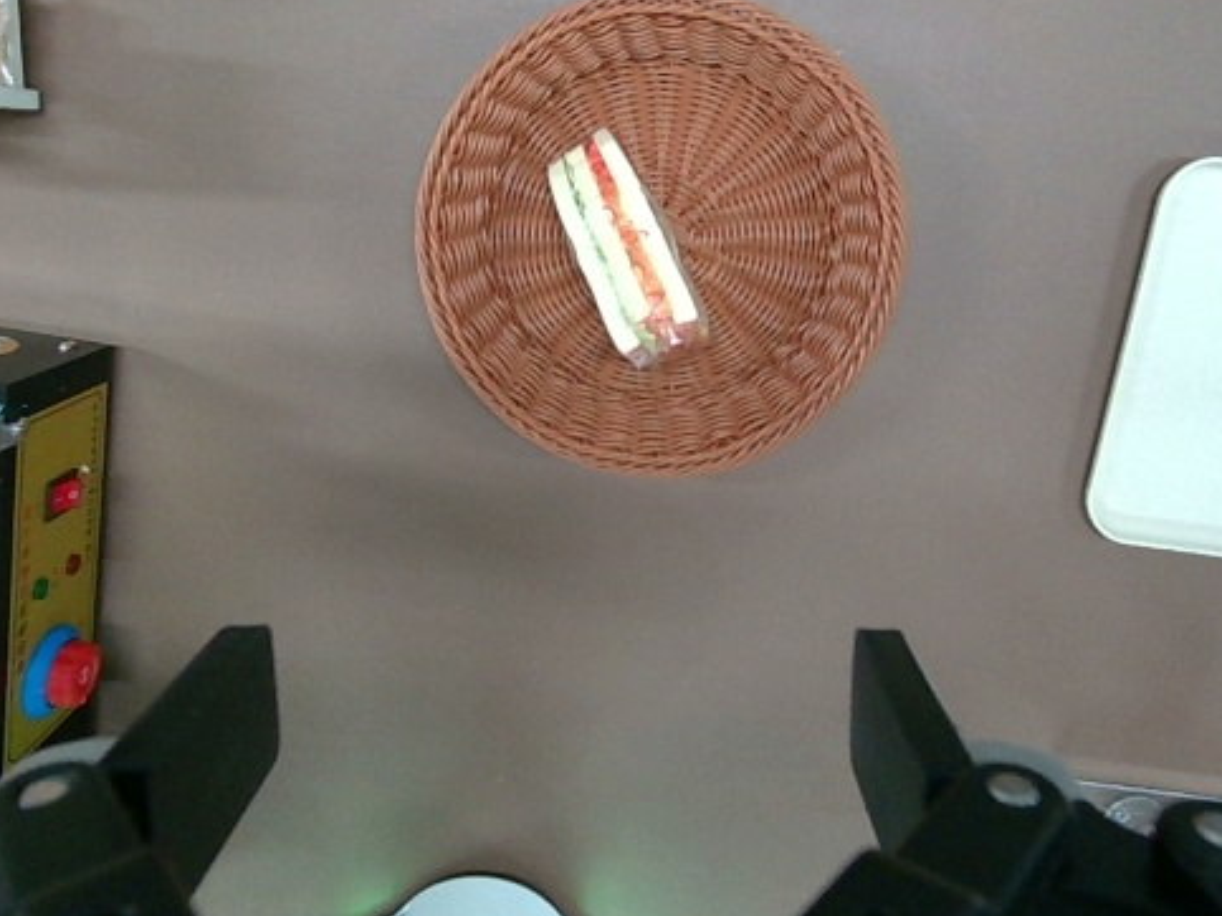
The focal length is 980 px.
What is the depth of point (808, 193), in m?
0.621
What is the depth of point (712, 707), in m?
0.706
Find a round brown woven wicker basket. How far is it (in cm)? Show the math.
Position in the image: (747, 127)
Edge pixels: (488, 405), (835, 58)
Size in pixels = √((835 − 488)² + (405 − 58)²) = 491 px
True size ≈ 29.2 cm
Depth = focal length × true size / size in pixels = 980 × 29.2 / 491 = 58.3 cm
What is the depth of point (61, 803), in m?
0.102
